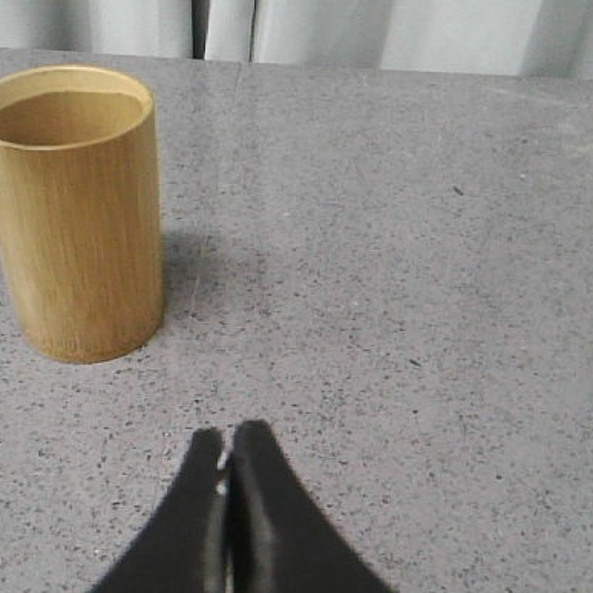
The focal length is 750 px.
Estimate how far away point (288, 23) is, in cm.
65.6
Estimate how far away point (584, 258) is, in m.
0.467
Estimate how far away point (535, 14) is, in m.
0.629
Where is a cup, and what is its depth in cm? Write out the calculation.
Pixel: (62, 134)
Endpoints: (49, 66), (118, 355)
Span in pixels = √((118 − 49)² + (355 − 66)²) = 297 px
Actual span ≈ 14.7 cm
Depth = focal length × actual span / span in pixels = 750 × 14.7 / 297 = 37.1 cm
